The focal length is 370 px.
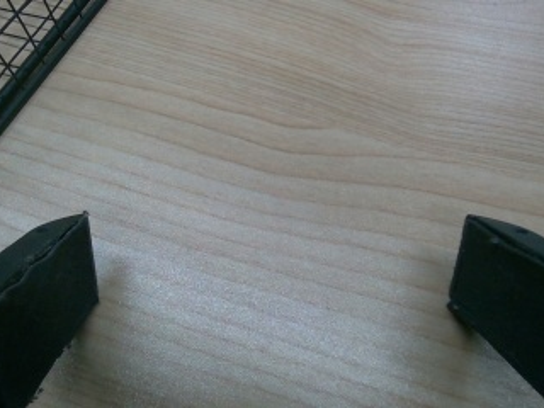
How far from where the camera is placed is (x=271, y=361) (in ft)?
0.29

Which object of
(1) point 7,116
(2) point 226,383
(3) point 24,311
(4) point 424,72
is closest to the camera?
(3) point 24,311

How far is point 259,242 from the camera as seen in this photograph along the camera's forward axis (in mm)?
102

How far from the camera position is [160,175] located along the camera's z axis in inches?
4.30

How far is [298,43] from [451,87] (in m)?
0.06

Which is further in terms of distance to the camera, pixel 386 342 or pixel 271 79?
pixel 271 79

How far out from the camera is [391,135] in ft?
0.40

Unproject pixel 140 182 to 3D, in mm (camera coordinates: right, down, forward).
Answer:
(-40, -6, 108)

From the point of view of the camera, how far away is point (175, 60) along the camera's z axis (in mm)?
131

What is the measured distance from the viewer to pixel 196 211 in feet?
0.34

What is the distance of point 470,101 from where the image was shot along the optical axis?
0.13m

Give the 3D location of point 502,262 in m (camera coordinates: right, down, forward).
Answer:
(0.044, 0.011, 0.074)

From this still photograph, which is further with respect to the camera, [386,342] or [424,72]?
[424,72]

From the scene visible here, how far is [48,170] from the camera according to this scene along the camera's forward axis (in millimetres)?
107

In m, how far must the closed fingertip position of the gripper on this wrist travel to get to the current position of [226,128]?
0.04

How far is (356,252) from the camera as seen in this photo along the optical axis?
0.339 feet

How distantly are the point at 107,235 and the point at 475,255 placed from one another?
90 mm

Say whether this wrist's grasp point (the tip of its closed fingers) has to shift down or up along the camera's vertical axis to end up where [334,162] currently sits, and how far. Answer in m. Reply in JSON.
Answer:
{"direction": "up", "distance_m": 0.021}

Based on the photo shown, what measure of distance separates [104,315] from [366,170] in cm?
8.5

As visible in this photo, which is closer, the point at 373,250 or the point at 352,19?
the point at 373,250

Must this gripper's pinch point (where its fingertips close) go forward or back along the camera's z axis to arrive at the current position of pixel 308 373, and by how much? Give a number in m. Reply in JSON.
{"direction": "back", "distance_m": 0.024}

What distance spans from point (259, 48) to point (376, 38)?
1.77 inches

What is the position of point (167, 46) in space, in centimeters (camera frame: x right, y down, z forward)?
(-3.9, -5.8, 13.4)

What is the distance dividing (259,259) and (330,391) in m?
0.04

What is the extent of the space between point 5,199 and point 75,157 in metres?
0.02

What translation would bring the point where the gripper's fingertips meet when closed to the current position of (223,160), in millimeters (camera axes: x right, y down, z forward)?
(-14, -22, 1)

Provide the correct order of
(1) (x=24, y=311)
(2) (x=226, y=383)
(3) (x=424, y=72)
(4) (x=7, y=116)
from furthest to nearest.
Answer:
(3) (x=424, y=72)
(4) (x=7, y=116)
(2) (x=226, y=383)
(1) (x=24, y=311)
